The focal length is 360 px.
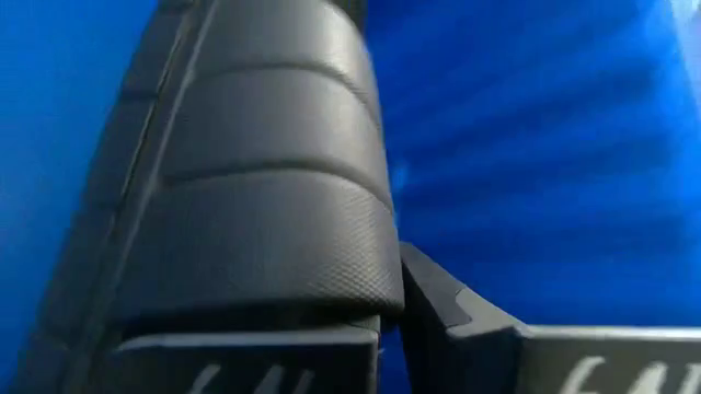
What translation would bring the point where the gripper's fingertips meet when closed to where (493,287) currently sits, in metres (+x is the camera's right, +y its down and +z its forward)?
(0.038, 0.013, 0.017)

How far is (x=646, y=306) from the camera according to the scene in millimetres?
94

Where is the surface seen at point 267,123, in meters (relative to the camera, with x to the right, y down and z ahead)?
(-0.019, -0.016, 0.075)

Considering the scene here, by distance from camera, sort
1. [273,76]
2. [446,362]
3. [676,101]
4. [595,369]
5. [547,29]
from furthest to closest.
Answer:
1. [547,29]
2. [676,101]
3. [273,76]
4. [446,362]
5. [595,369]

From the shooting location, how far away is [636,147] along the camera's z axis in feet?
0.35

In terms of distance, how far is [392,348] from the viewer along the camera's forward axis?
0.14m

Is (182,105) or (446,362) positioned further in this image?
(182,105)

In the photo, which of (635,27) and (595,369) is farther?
(635,27)

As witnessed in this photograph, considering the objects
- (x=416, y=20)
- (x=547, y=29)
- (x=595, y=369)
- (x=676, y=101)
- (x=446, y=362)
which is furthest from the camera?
(x=416, y=20)

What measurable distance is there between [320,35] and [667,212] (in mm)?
107

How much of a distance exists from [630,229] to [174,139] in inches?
4.86

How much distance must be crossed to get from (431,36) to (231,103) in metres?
0.16

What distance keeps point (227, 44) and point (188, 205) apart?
43 mm

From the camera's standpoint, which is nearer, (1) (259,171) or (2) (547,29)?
(1) (259,171)

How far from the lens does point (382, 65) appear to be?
225 millimetres

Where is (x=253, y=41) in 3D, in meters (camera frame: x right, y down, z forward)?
(-0.025, -0.038, 0.086)

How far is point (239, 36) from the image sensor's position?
0.09m

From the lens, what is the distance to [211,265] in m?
0.06

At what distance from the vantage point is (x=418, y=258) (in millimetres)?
93

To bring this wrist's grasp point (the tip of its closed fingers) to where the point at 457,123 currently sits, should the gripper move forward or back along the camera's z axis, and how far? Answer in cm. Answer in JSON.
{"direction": "forward", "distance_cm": 5.5}

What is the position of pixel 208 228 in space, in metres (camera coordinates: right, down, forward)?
(-0.027, 0.006, 0.065)

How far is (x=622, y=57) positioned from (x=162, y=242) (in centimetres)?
15.0

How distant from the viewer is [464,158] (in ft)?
0.51

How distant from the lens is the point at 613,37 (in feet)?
0.41

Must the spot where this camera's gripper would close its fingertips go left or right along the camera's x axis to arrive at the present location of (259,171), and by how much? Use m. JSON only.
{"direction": "left", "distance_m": 0.030}

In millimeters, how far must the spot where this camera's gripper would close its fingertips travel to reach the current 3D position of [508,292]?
46

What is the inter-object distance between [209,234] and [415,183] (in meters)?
0.12
